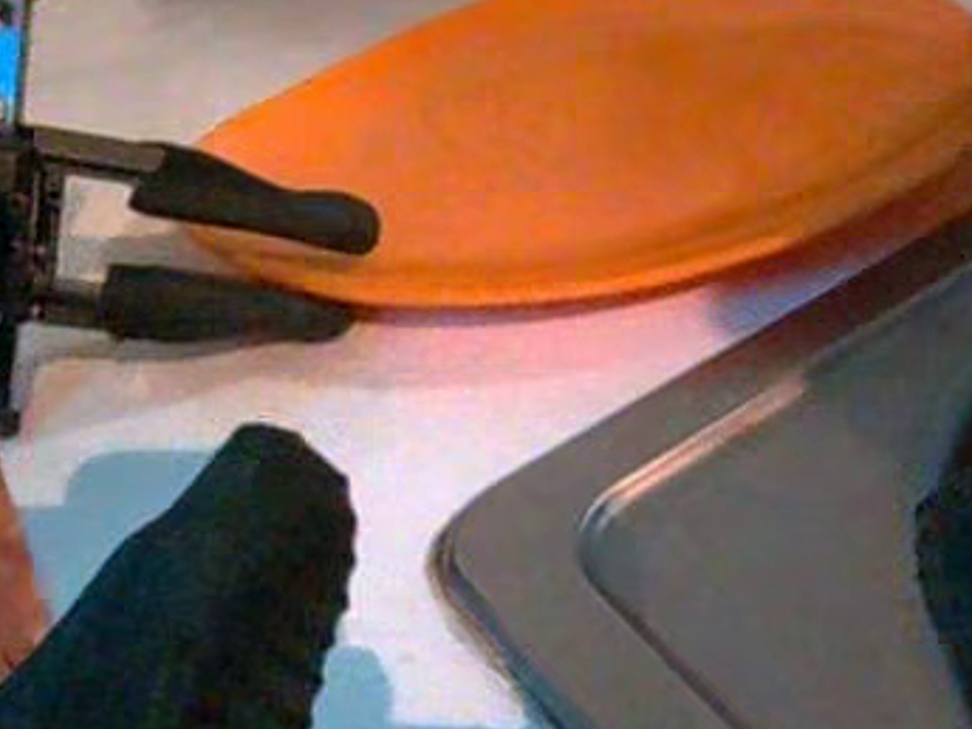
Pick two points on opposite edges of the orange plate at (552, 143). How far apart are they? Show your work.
Actual size ≈ 21.9 cm
Opposite edges: (215, 246), (969, 17)
Apparent size = √((969 - 215)² + (246 - 17)²) = 788 px
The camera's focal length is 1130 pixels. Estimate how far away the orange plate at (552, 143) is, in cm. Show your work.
Distance from the camera = focal length · actual size / apparent size = 1130 · 21.9 / 788 = 31.4 cm
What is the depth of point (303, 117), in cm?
37.0
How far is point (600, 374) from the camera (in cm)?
25.9
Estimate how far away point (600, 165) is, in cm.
31.5
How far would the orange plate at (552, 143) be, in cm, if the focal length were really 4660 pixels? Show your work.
Distance from the camera = focal length · actual size / apparent size = 4660 · 21.9 / 788 = 129.5 cm
